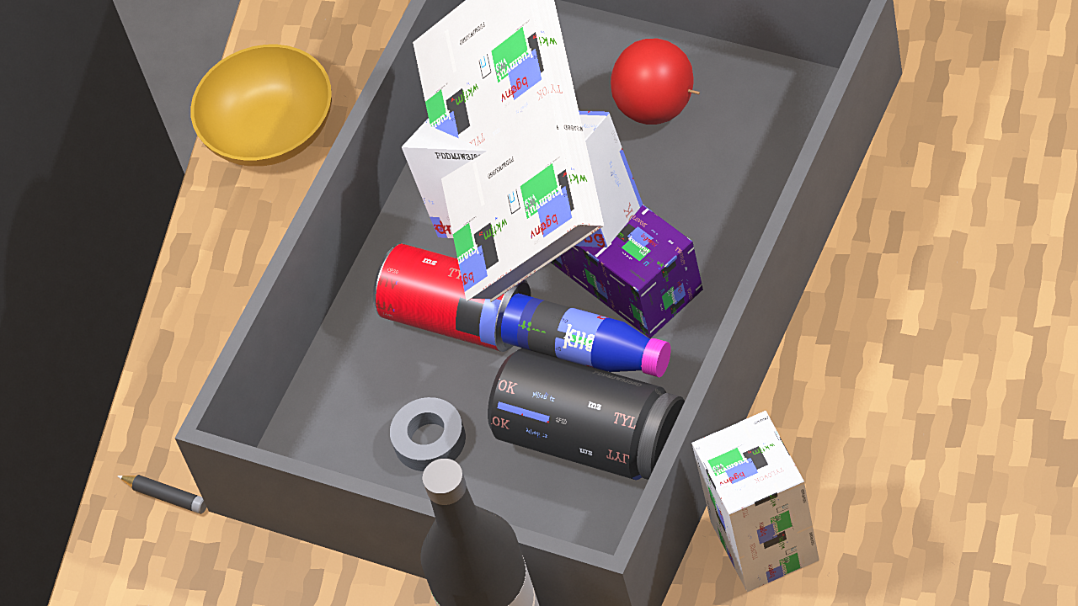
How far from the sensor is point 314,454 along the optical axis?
306.0cm

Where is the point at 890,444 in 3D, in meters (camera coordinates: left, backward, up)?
(-0.290, -2.979, -0.117)

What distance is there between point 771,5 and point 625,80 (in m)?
0.14

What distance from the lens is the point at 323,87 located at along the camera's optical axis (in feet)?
10.65

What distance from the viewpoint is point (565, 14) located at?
3.28 m

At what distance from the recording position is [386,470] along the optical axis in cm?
304.0

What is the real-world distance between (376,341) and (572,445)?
0.24 metres

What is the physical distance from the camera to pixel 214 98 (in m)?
3.27

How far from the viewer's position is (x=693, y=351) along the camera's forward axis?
3.06 metres

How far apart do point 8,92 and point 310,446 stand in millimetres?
561

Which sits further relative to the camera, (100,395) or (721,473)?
(100,395)

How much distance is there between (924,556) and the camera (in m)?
2.92

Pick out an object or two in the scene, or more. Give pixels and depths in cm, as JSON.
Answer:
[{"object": "bottle", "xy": [581, 337], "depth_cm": 296.8}, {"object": "jar", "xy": [581, 413], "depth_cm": 295.1}]

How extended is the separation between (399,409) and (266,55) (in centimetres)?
39.4

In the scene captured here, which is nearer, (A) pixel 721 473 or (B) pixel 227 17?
(A) pixel 721 473

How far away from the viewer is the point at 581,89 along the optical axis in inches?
127.10

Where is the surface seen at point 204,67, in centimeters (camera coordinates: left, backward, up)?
(41.8, -451.9, 29.4)

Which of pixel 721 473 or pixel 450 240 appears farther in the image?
pixel 450 240
